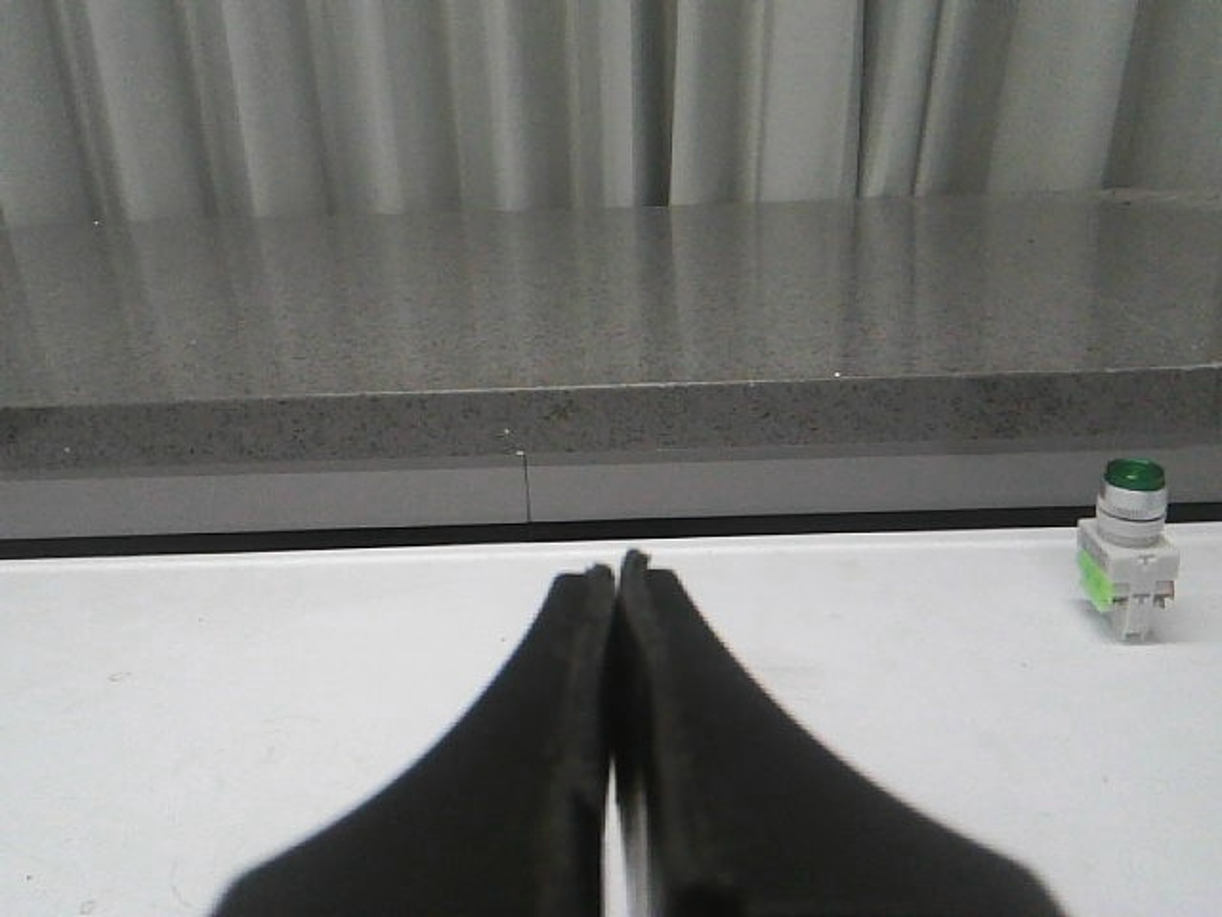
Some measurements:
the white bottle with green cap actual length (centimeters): 8.3
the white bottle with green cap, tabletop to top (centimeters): 8.1
